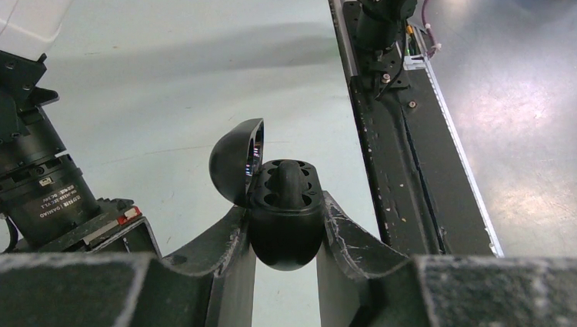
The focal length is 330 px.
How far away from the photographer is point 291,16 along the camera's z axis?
56.2 centimetres

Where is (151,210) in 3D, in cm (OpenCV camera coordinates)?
(-16.2, 5.5, 39.4)

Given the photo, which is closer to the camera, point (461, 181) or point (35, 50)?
point (35, 50)

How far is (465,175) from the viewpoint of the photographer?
16.41 inches

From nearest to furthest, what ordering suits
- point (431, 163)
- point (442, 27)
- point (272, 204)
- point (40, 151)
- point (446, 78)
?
point (272, 204) → point (40, 151) → point (431, 163) → point (446, 78) → point (442, 27)

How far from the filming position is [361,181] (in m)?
0.416

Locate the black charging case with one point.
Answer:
(286, 237)

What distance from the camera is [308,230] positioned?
9.7cm

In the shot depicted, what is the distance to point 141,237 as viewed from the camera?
0.991 ft

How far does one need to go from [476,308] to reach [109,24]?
2.131ft

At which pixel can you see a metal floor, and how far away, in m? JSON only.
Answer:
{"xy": [535, 125], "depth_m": 0.459}

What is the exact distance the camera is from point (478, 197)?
0.407 metres

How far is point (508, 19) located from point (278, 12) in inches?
16.05

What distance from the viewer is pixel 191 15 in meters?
0.558

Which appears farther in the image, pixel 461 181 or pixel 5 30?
pixel 461 181

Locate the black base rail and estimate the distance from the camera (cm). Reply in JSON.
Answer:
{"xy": [395, 148], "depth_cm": 43.7}

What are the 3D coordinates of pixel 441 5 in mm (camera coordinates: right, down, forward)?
(277, -286, 584)

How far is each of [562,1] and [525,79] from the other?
9.52 inches

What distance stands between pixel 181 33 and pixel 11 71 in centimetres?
36.9

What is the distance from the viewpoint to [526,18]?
1.868 feet
